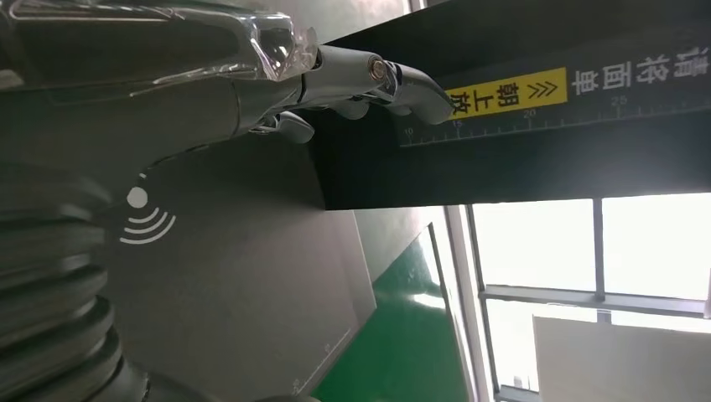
which one is more distant the spot at [685, 105] or the spot at [317, 177] Answer: The spot at [317, 177] lies farther out.
In terms of depth, which comes first from the camera: the spot at [463, 95] or the spot at [663, 168]? Answer: The spot at [663, 168] is nearer the lens.
Could you estimate how far the yellow label near [503, 92] is from the camera? Answer: Depth: 25.1 cm.
If I'm looking through this camera, how far away is the spot at [547, 75]? Answer: The depth is 23.4 cm.
Looking at this photo, what's the depth of the spot at [692, 185]? Answer: Maybe 21.3 cm.
Estimate the camera's range to the spot at [693, 121]. Answer: Approximately 20.4 cm.
